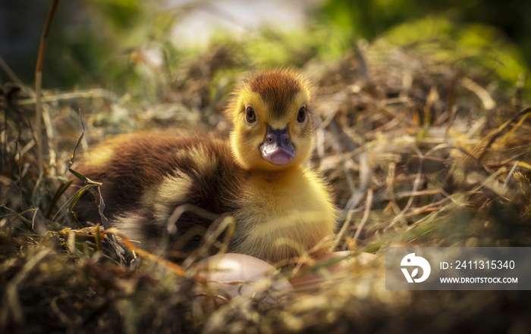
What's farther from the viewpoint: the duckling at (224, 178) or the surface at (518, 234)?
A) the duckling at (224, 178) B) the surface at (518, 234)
A
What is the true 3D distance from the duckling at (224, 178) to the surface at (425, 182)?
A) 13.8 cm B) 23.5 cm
A
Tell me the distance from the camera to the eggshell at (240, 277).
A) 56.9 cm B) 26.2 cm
B
